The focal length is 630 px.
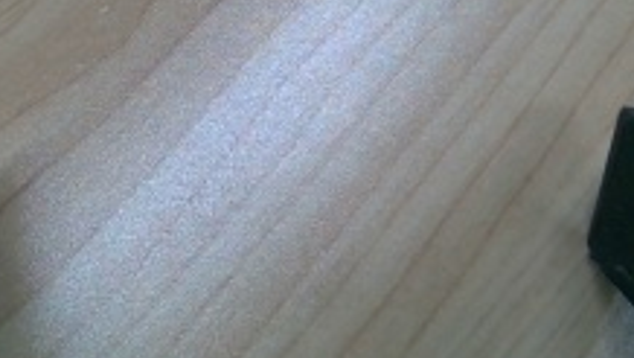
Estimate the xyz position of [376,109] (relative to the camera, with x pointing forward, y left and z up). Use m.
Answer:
(0.105, -0.009, 0.012)

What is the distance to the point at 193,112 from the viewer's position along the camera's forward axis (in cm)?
10.0

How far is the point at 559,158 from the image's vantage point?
106mm

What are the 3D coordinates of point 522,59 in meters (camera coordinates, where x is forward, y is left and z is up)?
(0.112, -0.035, 0.021)

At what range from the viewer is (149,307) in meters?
0.09

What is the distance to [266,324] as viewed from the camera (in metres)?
0.09

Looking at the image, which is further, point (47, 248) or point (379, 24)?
point (379, 24)

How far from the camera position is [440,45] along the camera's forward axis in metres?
0.11

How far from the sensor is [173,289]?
0.09 meters

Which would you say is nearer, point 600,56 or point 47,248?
point 47,248

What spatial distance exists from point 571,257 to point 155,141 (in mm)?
66

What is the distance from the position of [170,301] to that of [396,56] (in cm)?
5.5

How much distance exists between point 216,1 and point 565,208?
66 millimetres

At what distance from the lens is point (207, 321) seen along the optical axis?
90 millimetres

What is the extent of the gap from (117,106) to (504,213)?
0.208 feet

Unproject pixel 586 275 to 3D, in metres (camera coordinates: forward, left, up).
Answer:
(0.100, -0.040, -0.014)

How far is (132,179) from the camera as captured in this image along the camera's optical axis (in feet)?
0.31

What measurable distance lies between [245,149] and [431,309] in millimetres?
37

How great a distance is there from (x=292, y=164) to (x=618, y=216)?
4.5 centimetres

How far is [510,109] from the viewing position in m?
0.11

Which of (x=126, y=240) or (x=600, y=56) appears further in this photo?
(x=600, y=56)
